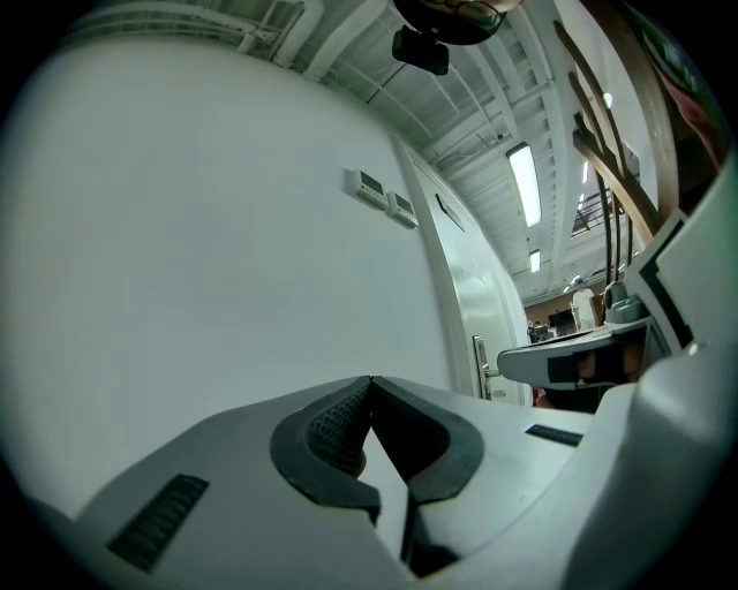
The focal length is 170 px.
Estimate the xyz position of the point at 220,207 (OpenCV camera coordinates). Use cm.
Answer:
(-17.0, -9.9, 15.2)

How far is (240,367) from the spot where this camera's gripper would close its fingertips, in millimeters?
125

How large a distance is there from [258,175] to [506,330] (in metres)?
1.430

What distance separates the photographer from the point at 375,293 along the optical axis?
273mm

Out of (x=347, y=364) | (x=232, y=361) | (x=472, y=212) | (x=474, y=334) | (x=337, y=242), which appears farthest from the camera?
(x=472, y=212)

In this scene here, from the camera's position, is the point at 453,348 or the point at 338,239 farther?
the point at 453,348

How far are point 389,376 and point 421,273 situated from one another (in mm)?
248

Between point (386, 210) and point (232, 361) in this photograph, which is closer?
point (232, 361)

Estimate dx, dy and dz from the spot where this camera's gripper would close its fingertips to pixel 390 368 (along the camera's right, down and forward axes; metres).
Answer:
(0.023, 0.056, 0.134)

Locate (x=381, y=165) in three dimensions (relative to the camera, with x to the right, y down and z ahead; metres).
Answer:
(0.038, -0.408, 0.475)

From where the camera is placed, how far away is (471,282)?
684mm

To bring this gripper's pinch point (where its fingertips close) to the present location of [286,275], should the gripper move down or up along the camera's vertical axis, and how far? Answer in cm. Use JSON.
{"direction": "up", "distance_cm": 7.4}

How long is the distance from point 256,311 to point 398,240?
31.5cm

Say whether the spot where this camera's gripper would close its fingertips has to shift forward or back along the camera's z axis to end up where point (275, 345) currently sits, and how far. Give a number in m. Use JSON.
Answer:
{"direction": "forward", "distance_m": 0.046}

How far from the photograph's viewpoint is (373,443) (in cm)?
17.0

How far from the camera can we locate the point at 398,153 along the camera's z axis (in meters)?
0.646

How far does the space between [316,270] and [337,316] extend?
2.53 inches

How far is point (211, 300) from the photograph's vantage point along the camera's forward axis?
0.421 feet

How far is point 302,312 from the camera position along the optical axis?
0.186 meters

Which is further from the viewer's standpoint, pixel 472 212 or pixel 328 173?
pixel 472 212

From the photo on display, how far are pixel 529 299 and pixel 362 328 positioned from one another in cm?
597.9

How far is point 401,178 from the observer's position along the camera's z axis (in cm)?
54.8

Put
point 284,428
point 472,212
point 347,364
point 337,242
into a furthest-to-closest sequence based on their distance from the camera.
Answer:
point 472,212 → point 337,242 → point 347,364 → point 284,428

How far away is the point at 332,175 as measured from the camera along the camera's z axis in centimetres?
30.1

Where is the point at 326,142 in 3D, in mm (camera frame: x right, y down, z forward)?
(-100, -363, 331)

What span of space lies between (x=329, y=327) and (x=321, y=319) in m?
0.014

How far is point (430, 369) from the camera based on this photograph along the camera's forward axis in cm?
30.7
